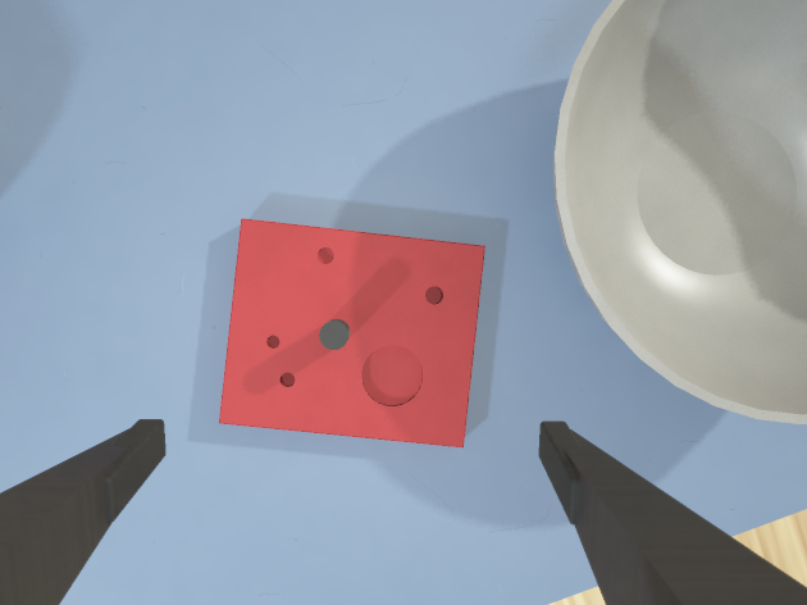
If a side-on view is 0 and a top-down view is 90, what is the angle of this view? Approximately 87 deg
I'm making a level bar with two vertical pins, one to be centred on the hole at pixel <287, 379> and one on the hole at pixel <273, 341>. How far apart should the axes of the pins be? Approximately 15mm
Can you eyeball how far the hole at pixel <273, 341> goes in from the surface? Approximately 6mm
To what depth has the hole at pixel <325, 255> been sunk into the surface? Approximately 3mm
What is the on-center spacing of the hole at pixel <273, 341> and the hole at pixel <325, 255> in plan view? Approximately 37mm
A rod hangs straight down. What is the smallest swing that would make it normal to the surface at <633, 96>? Approximately 40 deg
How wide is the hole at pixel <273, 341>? Approximately 5mm
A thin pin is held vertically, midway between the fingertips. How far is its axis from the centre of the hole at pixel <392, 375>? Approximately 13mm
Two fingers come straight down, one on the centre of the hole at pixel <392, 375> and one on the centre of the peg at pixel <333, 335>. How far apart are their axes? Approximately 26mm
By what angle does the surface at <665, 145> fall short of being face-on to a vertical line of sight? Approximately 0 deg
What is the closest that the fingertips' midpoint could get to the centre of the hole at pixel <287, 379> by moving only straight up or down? Approximately 26mm
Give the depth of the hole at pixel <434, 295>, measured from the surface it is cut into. Approximately 8mm
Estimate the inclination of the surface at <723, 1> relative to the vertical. Approximately 32 deg
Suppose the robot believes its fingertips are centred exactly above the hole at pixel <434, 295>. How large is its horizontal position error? Approximately 43mm
